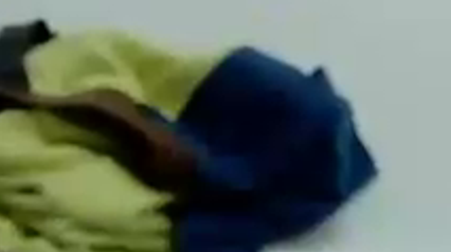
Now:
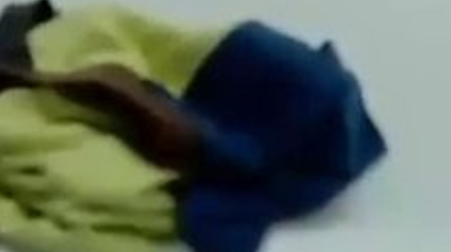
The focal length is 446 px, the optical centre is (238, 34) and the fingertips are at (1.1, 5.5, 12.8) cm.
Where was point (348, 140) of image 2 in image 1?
[339, 165]
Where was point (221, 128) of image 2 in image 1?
[214, 151]
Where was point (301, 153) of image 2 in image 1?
[293, 175]
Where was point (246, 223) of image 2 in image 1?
[240, 244]
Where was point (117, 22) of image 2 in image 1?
[113, 46]
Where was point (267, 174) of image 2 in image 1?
[260, 197]
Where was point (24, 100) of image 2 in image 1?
[21, 121]
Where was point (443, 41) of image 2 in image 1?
[434, 62]
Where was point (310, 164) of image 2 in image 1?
[301, 187]
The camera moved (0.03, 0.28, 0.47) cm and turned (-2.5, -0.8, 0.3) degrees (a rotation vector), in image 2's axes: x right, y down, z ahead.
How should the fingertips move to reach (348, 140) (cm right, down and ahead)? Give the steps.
Same point in image 1: (339, 165)
Lens distortion: small
Corrected for the turn = (339, 165) rotated by (2.5, 0.8, -0.3) degrees = (345, 144)
Shift in y = 144 - 140 = 4 px, too small to triangulate
Depth by eye ≈ 20.6 cm
Right of the camera ≈ 5.3 cm
Down from the camera ≈ 5.1 cm
From the fingertips = (right, down, depth) - fingertips = (5.3, 5.1, 20.6) - (1.1, 5.5, 12.8) = (4.2, -0.4, 7.8) cm
Would the fingertips close on that exact spot? no
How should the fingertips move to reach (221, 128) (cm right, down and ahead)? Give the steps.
Same point in image 1: (214, 151)
Lens distortion: small
Corrected for the turn = (214, 151) rotated by (2.5, 0.8, -0.3) degrees = (221, 130)
Shift in y = 130 - 128 = 2 px, too small to triangulate
Depth by eye ≈ 21.2 cm
Right of the camera = (x - centre x) × depth / focal length = (221 - 238) × 21.2 / 446 = -0.8 cm
Down from the camera = (y - centre y) × depth / focal length = (128 - 34) × 21.2 / 446 = 4.5 cm
From the fingertips = (right, down, depth) - fingertips = (-0.8, 4.5, 21.2) - (1.1, 5.5, 12.8) = (-1.9, -1.0, 8.4) cm
Would the fingertips close on that exact spot? no
